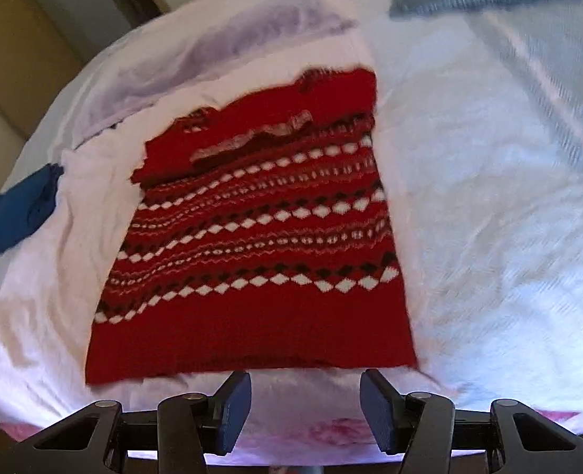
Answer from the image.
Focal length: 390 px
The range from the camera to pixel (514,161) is 40 centimeters.
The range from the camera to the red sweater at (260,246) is 45 centimeters.
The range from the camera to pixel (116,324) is 46 centimeters.
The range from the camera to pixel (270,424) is 38 centimeters.
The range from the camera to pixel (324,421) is 37 centimeters.
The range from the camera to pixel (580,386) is 27 centimeters.
